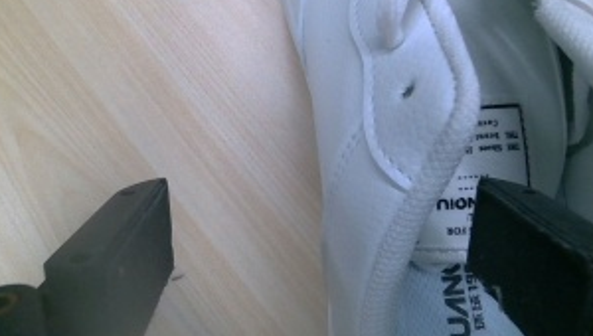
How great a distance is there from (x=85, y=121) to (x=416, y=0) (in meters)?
0.156

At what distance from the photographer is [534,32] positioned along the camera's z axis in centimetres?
12.9

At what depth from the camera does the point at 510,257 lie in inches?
3.31

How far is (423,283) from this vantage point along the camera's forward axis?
0.143 metres

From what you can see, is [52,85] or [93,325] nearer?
[93,325]

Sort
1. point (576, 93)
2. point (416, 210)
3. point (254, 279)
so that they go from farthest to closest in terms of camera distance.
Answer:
point (254, 279), point (576, 93), point (416, 210)

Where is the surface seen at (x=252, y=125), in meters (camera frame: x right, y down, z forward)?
(-0.020, -0.019, 0.194)

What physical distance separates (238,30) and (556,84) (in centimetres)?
13.3

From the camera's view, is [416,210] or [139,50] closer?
[416,210]

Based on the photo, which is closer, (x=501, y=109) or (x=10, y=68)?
(x=501, y=109)

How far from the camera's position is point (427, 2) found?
9.7 centimetres

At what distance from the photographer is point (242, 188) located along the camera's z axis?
0.619 feet

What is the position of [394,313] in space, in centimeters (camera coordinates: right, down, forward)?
(2.2, 3.3, 9.8)

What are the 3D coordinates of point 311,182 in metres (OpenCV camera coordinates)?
(0.006, 0.007, 0.189)

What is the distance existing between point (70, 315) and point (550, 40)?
0.461ft

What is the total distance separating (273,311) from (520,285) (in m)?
0.118

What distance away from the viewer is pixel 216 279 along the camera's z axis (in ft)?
0.596

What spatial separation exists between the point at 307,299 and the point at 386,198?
0.105 m

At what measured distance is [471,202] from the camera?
124 mm

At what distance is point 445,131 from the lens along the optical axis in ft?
0.262

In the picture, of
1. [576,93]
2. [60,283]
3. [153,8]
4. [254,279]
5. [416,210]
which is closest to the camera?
[60,283]

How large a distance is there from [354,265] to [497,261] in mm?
30

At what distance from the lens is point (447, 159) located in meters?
0.081
